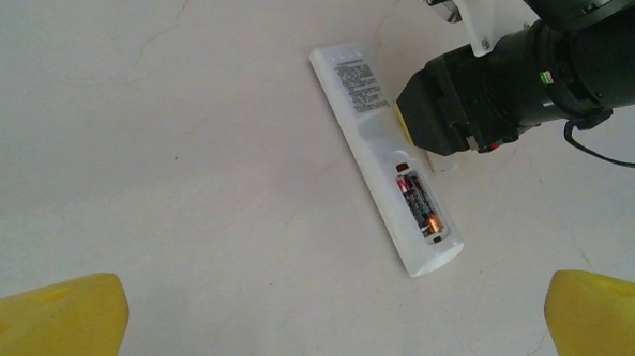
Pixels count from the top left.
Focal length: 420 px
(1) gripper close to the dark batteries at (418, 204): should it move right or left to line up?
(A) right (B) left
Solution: A
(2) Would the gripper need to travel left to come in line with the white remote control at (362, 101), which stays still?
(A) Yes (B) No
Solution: B
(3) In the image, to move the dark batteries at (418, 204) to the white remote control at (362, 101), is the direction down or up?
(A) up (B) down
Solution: A
